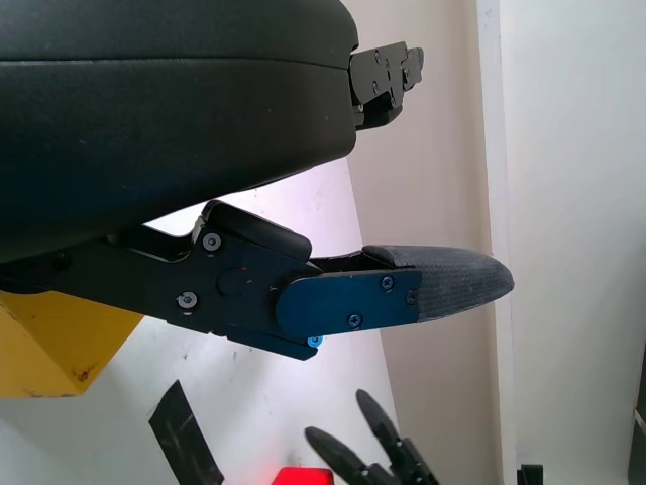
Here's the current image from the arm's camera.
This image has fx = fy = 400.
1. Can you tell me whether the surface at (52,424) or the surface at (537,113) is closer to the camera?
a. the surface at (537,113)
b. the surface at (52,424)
b.
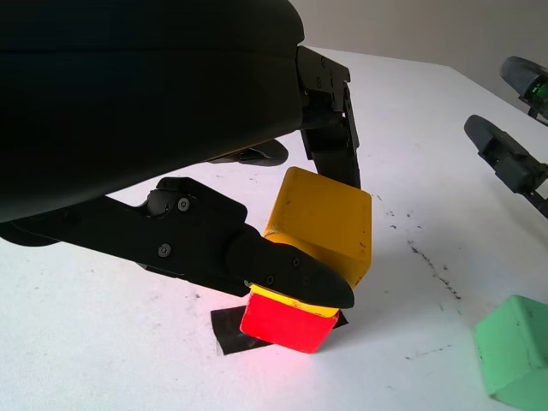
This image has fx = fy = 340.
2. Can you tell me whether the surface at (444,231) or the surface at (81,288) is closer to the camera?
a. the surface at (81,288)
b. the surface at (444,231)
a.
